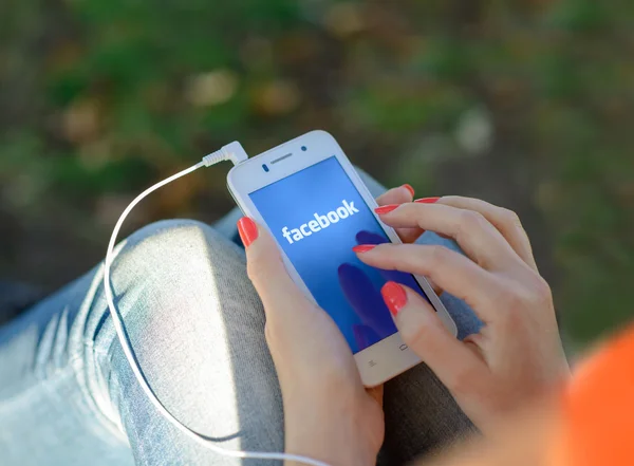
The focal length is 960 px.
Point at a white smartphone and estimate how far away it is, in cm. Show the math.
Pixel: (327, 241)
Edge pixels: (276, 148), (405, 370)
Size in pixels = √((405 − 276)² + (370 − 148)²) = 257 px
True size ≈ 12.6 cm
Distance from the camera = focal length × true size ÷ size in pixels = 960 × 12.6 ÷ 257 = 47.1 cm
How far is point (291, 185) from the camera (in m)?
0.480
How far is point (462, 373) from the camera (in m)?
0.413
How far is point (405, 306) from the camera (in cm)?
43.0
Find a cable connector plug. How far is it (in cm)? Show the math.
Pixel: (226, 154)
Edge pixels: (203, 161), (244, 150)
Size in pixels = √((244 − 203)² + (161 − 150)²) = 42 px
True size ≈ 2.2 cm
Distance from the camera = focal length × true size ÷ size in pixels = 960 × 2.2 ÷ 42 = 50.3 cm
